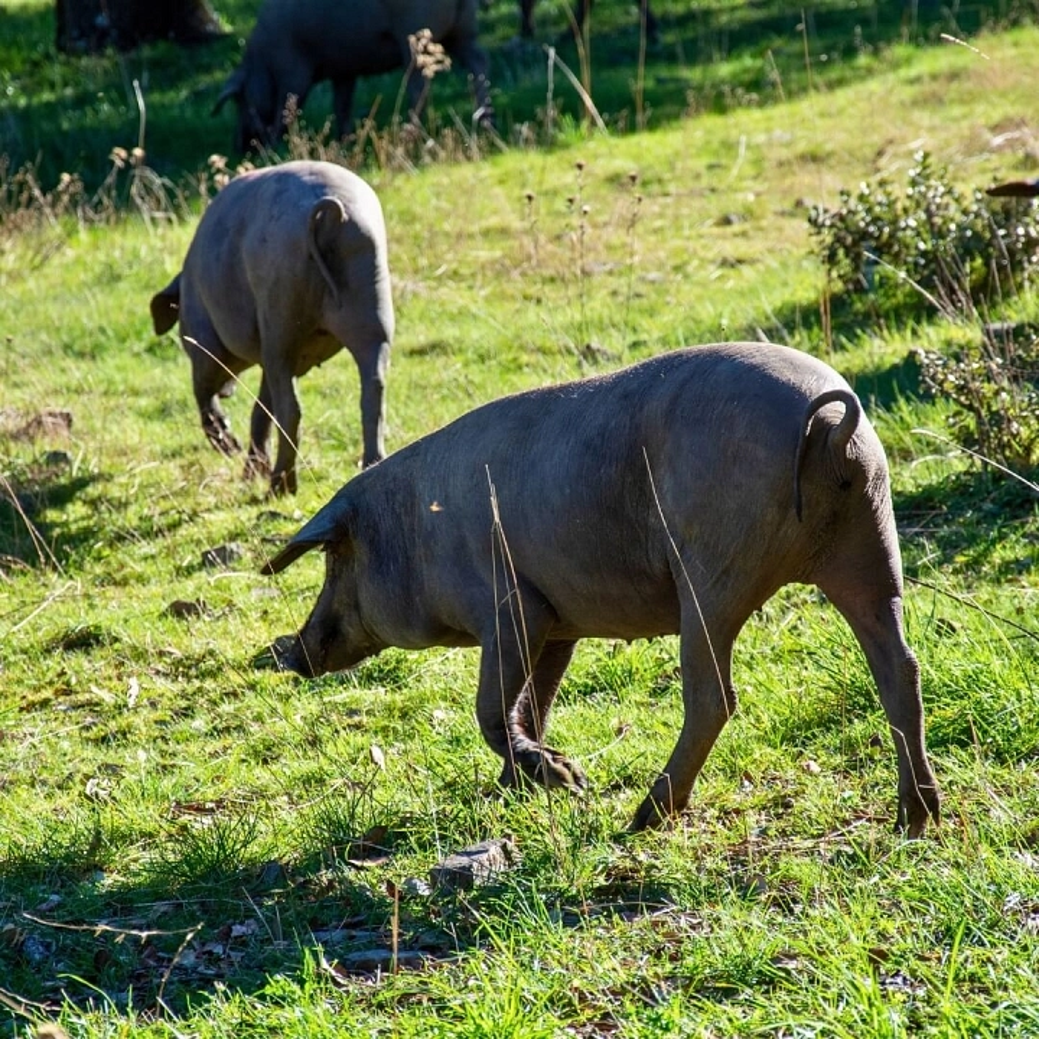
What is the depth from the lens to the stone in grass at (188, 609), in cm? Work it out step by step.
Edges: (165, 610), (211, 610)
Real size across the line of sight ≈ 18.8 cm
Apparent size = 211 - 165 = 46 px
Focal length ≈ 3320 px
Distance = focal length × real size / apparent size = 3320 × 18.8 / 46 = 1356.9 cm
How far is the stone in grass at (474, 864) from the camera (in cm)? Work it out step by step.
Edges: (431, 884), (516, 849)
Real size across the line of sight ≈ 23.8 cm
Apparent size = √((516 - 431)² + (884 - 849)²) = 92 px
Distance = focal length × real size / apparent size = 3320 × 23.8 / 92 = 858.9 cm
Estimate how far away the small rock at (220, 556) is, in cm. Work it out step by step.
Edges: (202, 563), (244, 549)
Real size across the line of sight ≈ 19.7 cm
Apparent size = √((244 - 202)² + (563 - 549)²) = 44 px
Distance = focal length × real size / apparent size = 3320 × 19.7 / 44 = 1486.5 cm
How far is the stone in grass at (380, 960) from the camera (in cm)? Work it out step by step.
Edges: (339, 963), (432, 955)
Real size across the line of sight ≈ 22.6 cm
Apparent size = √((432 - 339)² + (963 - 955)²) = 93 px
Distance = focal length × real size / apparent size = 3320 × 22.6 / 93 = 806.8 cm
